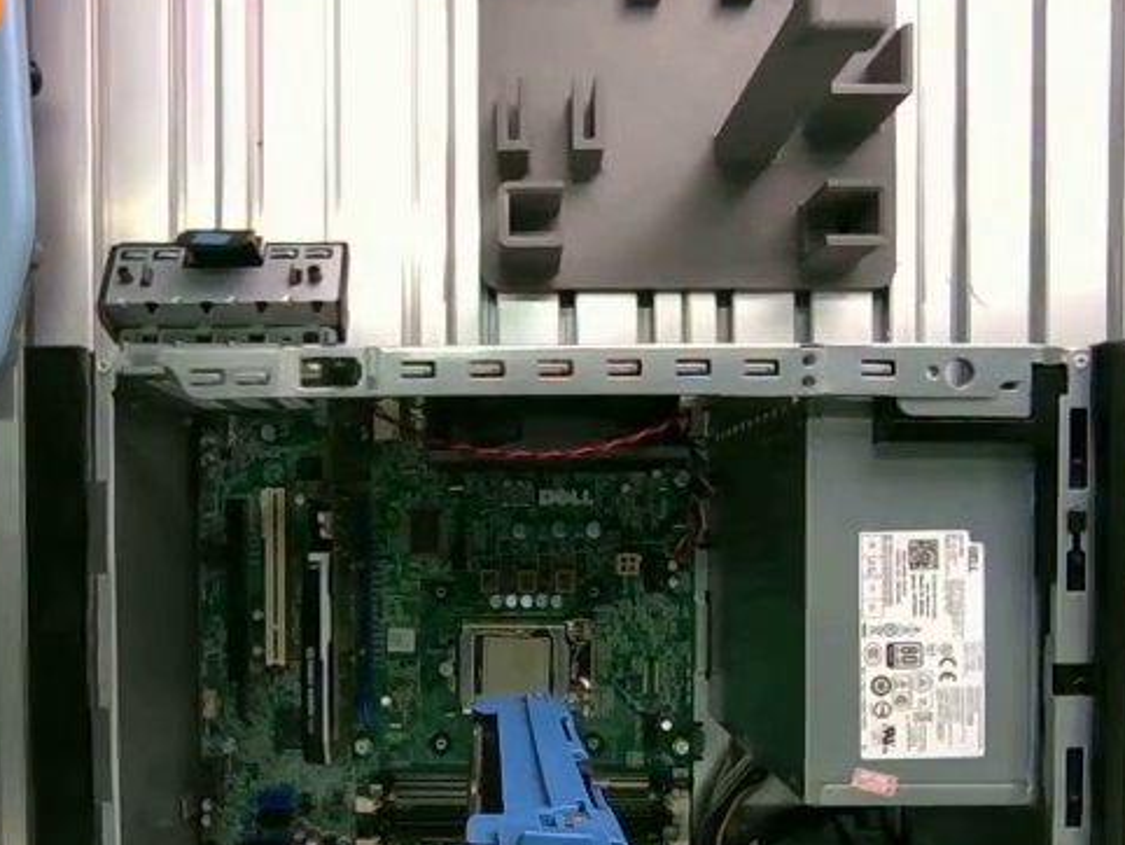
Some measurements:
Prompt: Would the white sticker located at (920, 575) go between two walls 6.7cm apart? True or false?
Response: true

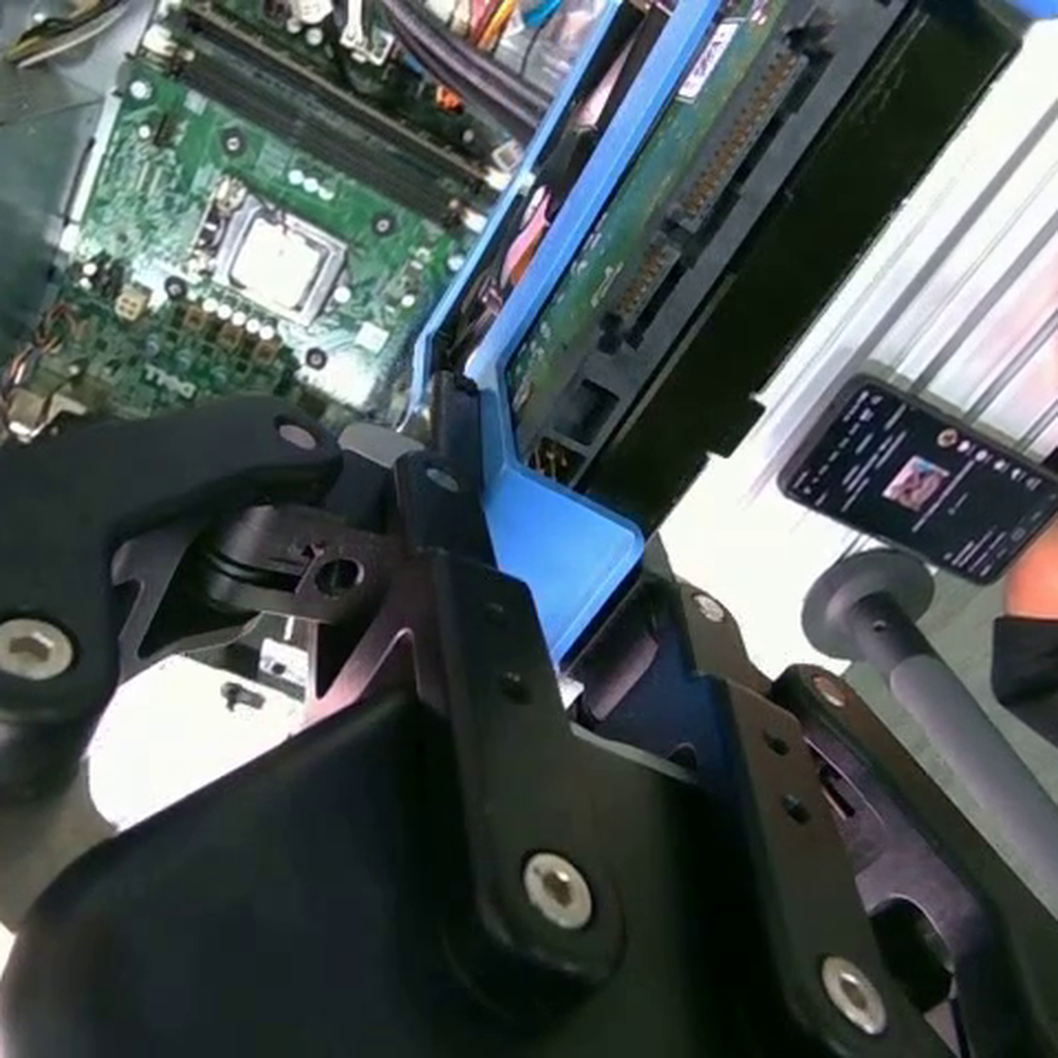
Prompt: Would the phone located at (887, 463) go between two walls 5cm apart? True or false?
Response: false

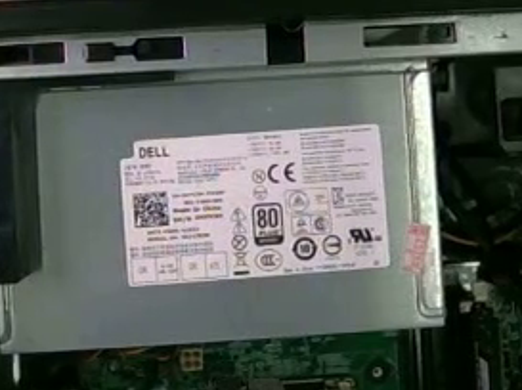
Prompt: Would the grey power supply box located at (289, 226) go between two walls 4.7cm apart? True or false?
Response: false

